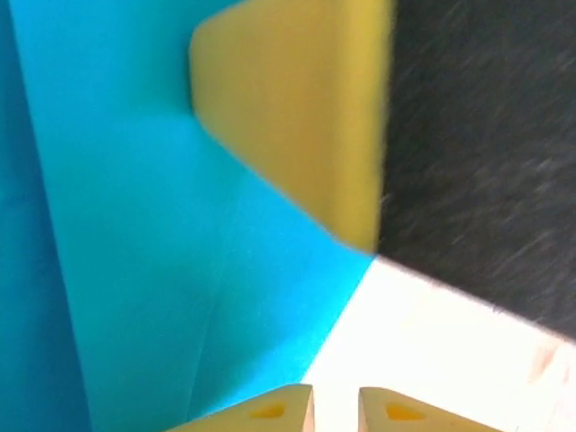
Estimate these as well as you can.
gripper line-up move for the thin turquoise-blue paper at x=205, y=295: 1.0 inches to the left and 0.7 inches up
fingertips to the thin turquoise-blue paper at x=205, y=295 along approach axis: 0.4 inches
